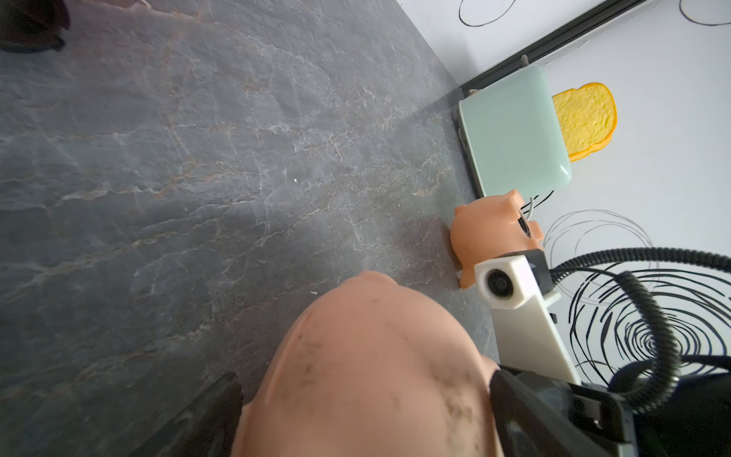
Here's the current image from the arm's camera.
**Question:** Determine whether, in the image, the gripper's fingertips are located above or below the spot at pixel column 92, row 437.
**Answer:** above

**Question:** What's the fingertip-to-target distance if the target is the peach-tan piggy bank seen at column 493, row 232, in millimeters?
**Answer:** ~277 mm

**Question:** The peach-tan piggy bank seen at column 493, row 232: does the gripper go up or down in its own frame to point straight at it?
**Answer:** down

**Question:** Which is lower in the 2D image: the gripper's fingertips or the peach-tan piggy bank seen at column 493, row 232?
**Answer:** the gripper's fingertips

